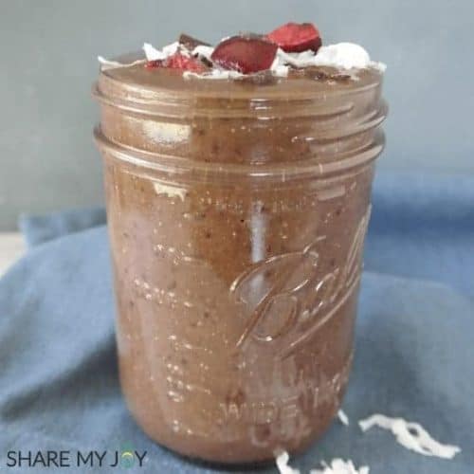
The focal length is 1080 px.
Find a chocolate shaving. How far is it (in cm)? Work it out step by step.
Location: (191, 42)
Opposite edges: (178, 39), (209, 45)
Size in pixels = √((209 − 178)² + (45 − 39)²) = 32 px
Real size ≈ 1.0 cm
Depth = focal length × real size / size in pixels = 1080 × 1.0 / 32 = 33.8 cm
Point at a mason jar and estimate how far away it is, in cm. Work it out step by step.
Location: (236, 251)
Opposite edges: (230, 462), (242, 81)
Size in pixels = √((242 − 230)² + (462 − 81)²) = 381 px
Real size ≈ 11.4 cm
Depth = focal length × real size / size in pixels = 1080 × 11.4 / 381 = 32.3 cm
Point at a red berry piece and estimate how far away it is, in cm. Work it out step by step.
Location: (245, 54)
Opposite edges: (212, 54), (276, 53)
Size in pixels = √((276 − 212)² + (54 − 53)²) = 64 px
Real size ≈ 1.9 cm
Depth = focal length × real size / size in pixels = 1080 × 1.9 / 64 = 32.1 cm
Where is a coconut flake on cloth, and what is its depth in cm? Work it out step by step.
Location: (410, 436)
Opposite edges: (361, 420), (455, 454)
Size in pixels = √((455 − 361)² + (454 − 420)²) = 100 px
Real size ≈ 3.4 cm
Depth = focal length × real size / size in pixels = 1080 × 3.4 / 100 = 36.7 cm
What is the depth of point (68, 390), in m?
0.38
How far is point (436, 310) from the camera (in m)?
0.43
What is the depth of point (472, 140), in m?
0.49
